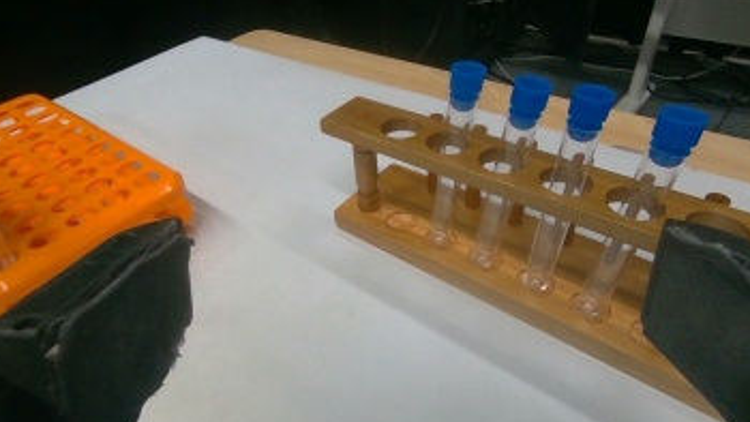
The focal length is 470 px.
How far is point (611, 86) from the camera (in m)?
1.730
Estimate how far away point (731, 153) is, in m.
0.384
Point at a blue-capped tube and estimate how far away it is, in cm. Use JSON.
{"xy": [682, 121], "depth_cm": 16.5}
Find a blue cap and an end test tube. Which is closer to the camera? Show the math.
Blue cap: pixel (468, 71), depth ~ 21.6 cm
End test tube: pixel (594, 97), depth ~ 18.4 cm
Comparison: 18.4 < 21.6
Closer to the camera: end test tube
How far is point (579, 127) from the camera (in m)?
0.190
